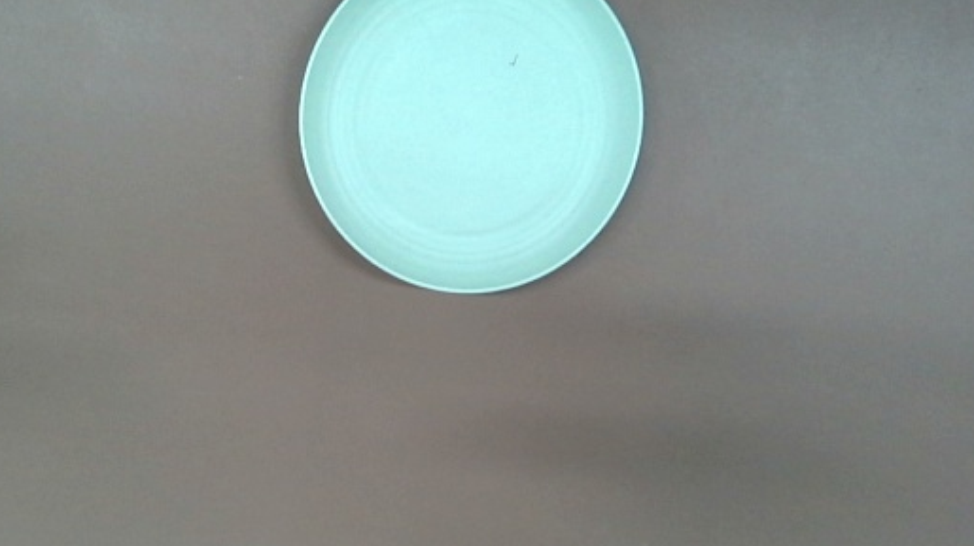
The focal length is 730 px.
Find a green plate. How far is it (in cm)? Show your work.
Pixel: (471, 114)
Opposite edges: (297, 116), (643, 116)
Apparent size = 643 - 297 = 346 px
Actual size ≈ 23.0 cm
Depth = focal length * actual size / apparent size = 730 * 23.0 / 346 = 48.5 cm
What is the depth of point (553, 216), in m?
0.512
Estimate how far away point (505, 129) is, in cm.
49.9
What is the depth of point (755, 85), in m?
0.495
